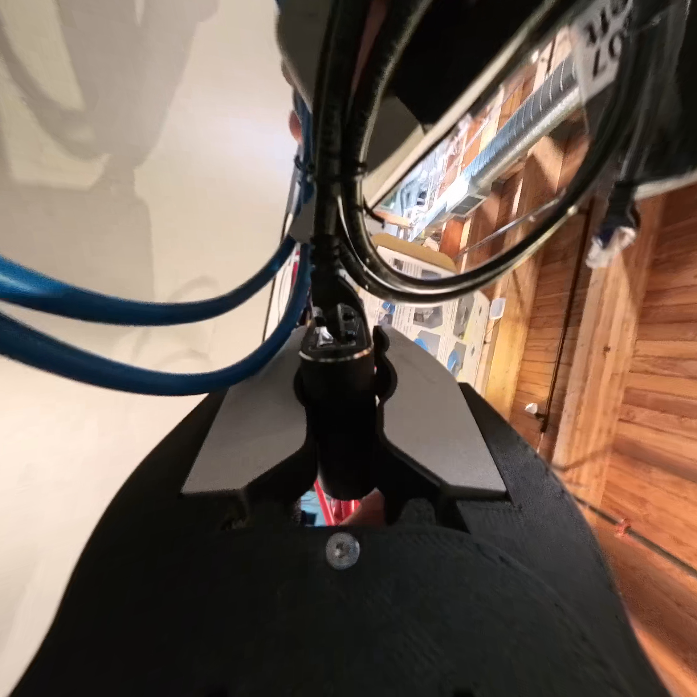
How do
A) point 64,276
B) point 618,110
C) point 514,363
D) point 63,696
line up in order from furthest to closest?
point 514,363 > point 618,110 > point 64,276 > point 63,696

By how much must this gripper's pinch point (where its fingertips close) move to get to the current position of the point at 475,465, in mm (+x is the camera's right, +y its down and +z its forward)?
(31, 36, -76)

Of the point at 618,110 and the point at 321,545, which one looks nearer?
the point at 321,545

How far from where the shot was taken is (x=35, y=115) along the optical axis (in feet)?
0.254

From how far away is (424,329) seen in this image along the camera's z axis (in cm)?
63.9

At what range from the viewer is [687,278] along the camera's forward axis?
82.40 inches

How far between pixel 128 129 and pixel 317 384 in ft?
0.398

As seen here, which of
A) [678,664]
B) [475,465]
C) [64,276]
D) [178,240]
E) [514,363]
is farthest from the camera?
[514,363]

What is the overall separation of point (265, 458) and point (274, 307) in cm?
43.0

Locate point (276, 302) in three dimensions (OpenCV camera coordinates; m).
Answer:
(-0.121, -0.077, 0.494)

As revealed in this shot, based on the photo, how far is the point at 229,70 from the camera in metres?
0.181

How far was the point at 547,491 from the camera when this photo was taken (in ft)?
0.207

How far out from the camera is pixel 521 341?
11.802ft

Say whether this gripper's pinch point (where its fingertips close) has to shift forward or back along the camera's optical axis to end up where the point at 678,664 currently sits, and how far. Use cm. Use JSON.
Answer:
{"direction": "forward", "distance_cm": 162.3}

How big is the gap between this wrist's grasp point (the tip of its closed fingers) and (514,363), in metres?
4.020

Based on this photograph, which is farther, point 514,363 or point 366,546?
point 514,363

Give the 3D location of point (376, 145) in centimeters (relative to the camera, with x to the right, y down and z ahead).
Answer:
(0.9, -6.4, 9.2)

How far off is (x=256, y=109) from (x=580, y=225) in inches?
157.03

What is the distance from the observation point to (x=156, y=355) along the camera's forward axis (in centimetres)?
15.7

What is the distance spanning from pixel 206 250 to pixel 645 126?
22.7cm

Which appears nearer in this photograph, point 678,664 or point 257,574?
point 257,574

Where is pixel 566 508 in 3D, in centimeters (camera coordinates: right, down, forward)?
(4.5, 3.3, 6.0)

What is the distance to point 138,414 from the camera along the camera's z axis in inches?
5.95

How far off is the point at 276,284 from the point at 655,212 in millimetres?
3322

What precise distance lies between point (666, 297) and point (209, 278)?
3.203 m

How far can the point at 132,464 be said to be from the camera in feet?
0.505

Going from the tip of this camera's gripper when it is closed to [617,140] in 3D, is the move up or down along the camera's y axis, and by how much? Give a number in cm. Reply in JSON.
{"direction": "up", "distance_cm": 8.0}
